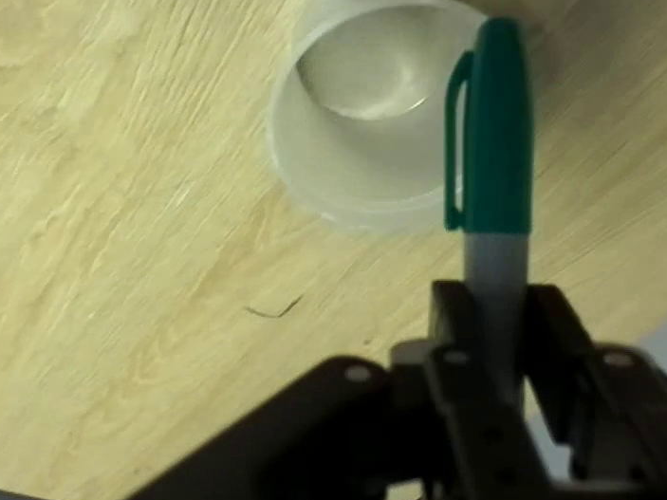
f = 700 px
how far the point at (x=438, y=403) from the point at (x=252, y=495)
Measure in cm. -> about 3.3 centimeters
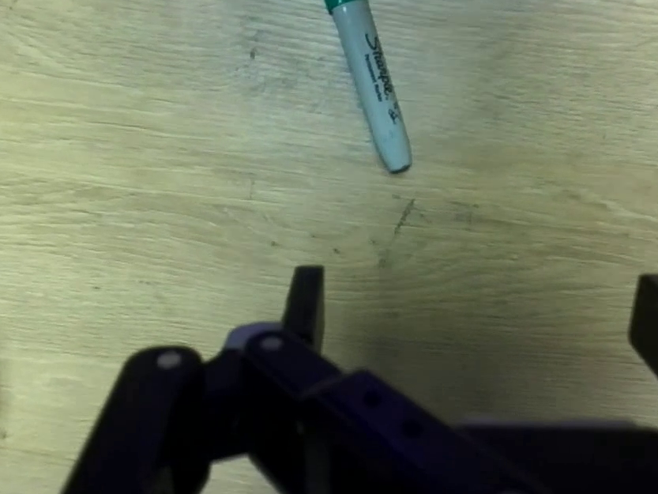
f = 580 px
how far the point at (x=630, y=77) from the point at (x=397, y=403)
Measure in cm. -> about 27.8 centimeters
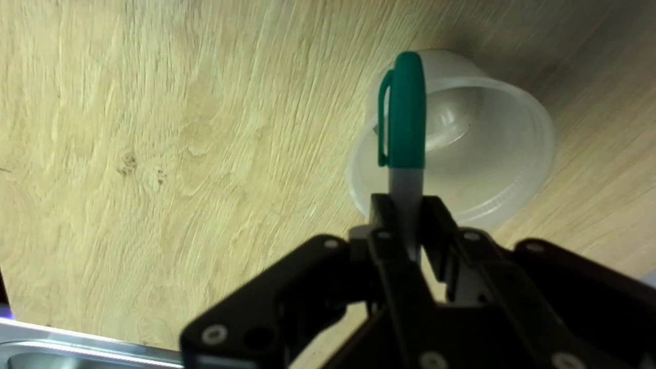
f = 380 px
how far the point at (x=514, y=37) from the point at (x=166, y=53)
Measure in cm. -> about 22.5 centimeters
